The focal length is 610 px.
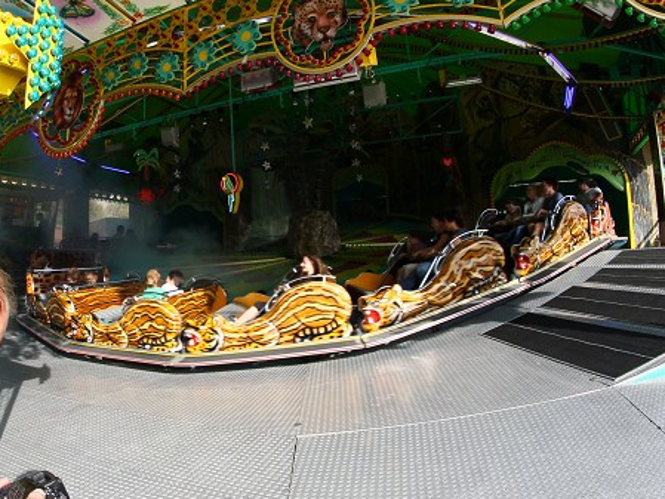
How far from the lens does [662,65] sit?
1287 centimetres

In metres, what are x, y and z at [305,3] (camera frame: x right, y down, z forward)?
(-0.34, -2.83, 6.96)

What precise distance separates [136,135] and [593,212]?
1021 centimetres

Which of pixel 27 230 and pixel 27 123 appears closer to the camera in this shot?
pixel 27 123

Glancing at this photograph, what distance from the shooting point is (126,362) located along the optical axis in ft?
22.2

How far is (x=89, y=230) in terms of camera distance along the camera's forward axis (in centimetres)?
1647

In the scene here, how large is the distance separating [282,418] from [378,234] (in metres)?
9.75

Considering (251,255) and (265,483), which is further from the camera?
(251,255)

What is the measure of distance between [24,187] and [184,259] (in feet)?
17.4

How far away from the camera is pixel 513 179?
525 inches

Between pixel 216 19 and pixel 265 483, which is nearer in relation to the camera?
pixel 265 483

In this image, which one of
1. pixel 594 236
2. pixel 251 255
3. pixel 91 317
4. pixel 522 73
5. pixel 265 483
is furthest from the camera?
pixel 251 255

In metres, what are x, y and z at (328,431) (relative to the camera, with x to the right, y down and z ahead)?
(-0.06, 1.23, 4.19)

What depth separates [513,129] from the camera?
44.2 feet

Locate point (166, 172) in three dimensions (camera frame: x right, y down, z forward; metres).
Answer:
(-4.40, -2.02, 15.43)

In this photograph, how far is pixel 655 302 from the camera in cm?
697

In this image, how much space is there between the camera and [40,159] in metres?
15.6

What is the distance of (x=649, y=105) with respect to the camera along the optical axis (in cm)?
1355

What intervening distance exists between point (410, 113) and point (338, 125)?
163 cm

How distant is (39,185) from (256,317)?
1236 cm

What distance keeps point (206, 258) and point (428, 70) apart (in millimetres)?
6853

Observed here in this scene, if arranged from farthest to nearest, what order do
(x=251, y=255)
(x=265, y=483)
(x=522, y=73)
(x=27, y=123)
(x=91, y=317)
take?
1. (x=251, y=255)
2. (x=522, y=73)
3. (x=27, y=123)
4. (x=91, y=317)
5. (x=265, y=483)

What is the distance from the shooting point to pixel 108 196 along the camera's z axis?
16550mm
